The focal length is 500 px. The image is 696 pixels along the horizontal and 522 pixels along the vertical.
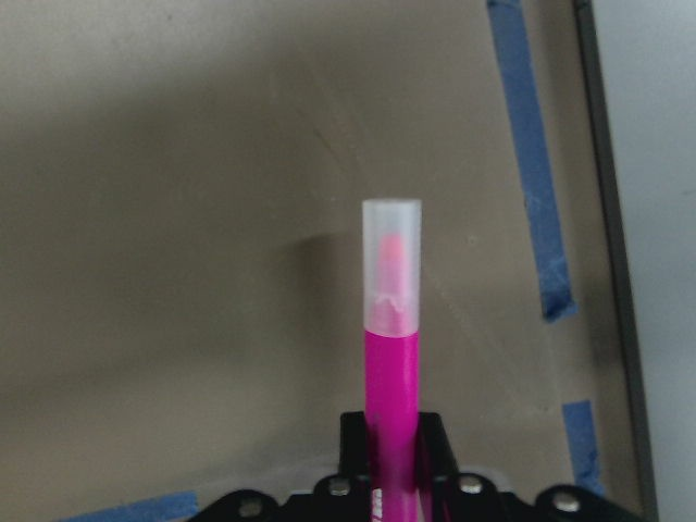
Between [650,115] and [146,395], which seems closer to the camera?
[650,115]

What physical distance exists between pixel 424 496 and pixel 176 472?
0.352 ft

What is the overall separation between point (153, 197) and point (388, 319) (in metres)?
0.08

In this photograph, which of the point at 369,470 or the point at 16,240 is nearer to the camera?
the point at 369,470

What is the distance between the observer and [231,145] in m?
0.16

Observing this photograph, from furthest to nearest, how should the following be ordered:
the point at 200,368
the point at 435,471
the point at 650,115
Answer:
the point at 200,368
the point at 650,115
the point at 435,471

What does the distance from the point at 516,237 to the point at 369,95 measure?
66 mm

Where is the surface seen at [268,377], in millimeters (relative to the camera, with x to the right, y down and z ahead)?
(-28, 39, 173)

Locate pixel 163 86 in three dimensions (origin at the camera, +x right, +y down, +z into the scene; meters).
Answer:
(-0.057, -0.054, 0.153)

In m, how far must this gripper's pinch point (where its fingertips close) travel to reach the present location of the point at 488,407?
0.04

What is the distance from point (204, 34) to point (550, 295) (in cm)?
13.7

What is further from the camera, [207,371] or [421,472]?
[207,371]

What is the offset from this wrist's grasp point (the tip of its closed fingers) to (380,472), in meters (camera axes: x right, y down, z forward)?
(-0.005, -0.006, -0.037)

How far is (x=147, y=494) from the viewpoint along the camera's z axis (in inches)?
7.10

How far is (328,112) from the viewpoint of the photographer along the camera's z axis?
15.6 cm

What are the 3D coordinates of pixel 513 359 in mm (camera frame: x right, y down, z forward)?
(56, 33, 174)

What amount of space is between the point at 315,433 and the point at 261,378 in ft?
0.09

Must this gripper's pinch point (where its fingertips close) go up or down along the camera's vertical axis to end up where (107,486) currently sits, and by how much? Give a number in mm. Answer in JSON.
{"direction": "down", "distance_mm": 22}

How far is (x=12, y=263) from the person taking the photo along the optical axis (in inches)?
6.39

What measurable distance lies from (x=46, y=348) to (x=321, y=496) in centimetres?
11.5

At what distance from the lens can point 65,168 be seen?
15.7cm

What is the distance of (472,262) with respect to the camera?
0.547 feet

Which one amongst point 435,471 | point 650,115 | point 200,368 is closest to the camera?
point 435,471

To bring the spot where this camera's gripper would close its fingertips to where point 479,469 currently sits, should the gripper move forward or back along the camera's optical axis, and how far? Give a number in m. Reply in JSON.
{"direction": "forward", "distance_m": 0.023}

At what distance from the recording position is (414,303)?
141mm

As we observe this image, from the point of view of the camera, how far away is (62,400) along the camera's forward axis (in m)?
0.17

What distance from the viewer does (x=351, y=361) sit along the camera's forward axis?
17.2 cm
